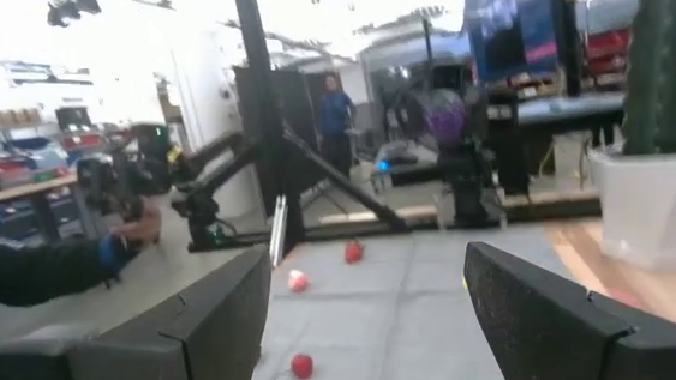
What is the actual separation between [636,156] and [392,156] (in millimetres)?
807

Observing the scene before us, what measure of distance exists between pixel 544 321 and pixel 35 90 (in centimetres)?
432.9

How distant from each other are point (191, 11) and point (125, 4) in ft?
2.00

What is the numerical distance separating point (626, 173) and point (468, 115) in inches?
7.82

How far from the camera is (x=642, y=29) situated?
0.46 metres

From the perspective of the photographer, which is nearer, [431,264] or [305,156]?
[431,264]

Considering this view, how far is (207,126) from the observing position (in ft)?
13.39

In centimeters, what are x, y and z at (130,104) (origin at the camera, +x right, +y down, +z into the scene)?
(-203.6, -83.4, 375.8)

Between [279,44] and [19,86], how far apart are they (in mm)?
2408

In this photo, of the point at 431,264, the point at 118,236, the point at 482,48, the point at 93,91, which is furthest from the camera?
the point at 93,91

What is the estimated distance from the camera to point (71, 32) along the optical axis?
3.43m

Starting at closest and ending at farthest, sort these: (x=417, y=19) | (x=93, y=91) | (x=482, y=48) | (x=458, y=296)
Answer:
(x=458, y=296)
(x=482, y=48)
(x=93, y=91)
(x=417, y=19)

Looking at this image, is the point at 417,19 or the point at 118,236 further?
the point at 417,19

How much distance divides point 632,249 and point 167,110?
4072mm

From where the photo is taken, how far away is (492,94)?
1.757 feet

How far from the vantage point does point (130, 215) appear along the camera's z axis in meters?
0.68

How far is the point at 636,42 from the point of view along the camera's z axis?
0.47m

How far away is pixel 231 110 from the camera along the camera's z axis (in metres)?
4.19

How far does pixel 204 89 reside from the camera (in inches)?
158.43

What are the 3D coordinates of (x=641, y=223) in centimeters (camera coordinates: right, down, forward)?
(37.2, 4.1, 47.9)

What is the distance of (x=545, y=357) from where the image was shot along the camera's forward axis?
7.3cm

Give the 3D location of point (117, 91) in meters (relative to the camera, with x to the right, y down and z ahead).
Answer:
(-2.129, -0.947, 3.688)

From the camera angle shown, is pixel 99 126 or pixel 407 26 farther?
pixel 407 26
